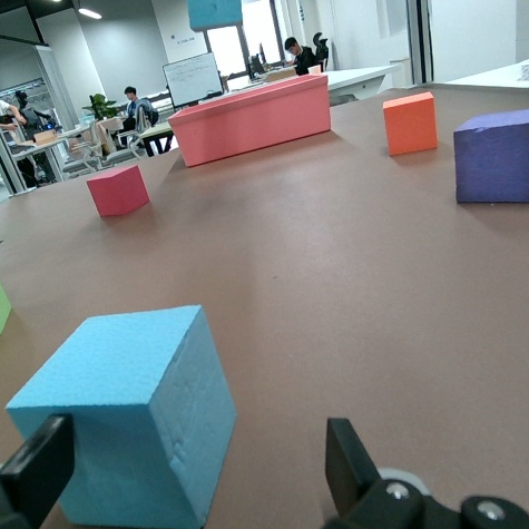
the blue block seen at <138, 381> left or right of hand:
left
